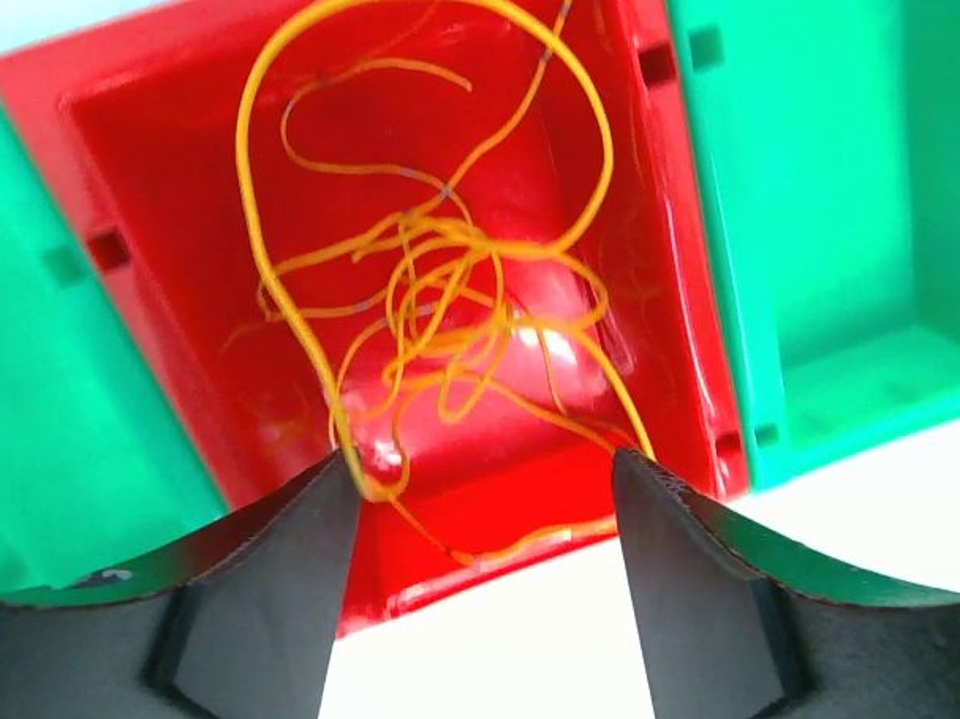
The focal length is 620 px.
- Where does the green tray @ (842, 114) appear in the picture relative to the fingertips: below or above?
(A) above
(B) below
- (A) above
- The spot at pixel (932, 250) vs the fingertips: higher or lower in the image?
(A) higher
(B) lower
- (A) higher
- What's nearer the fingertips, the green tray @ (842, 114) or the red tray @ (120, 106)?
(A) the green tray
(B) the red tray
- (B) the red tray
